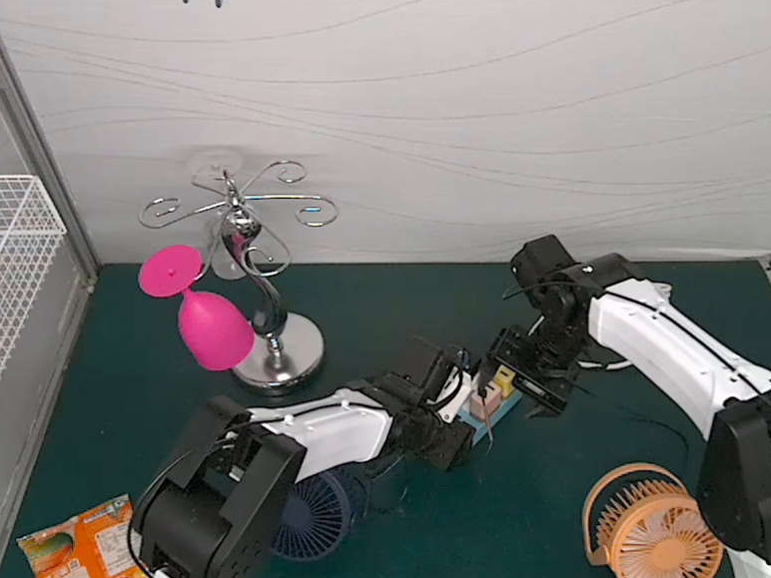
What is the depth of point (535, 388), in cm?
86.1
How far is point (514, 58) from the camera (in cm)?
99.6
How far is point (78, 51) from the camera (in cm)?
97.4
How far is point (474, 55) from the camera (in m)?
0.997
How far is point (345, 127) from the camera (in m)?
1.099
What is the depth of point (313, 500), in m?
0.850
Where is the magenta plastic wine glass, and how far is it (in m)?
(216, 335), 0.935 m
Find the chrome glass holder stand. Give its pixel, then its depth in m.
(286, 349), 1.119 m
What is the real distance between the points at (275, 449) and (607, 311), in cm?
33.4
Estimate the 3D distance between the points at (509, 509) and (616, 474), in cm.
14.5
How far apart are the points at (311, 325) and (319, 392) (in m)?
0.111
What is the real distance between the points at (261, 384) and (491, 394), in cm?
35.1
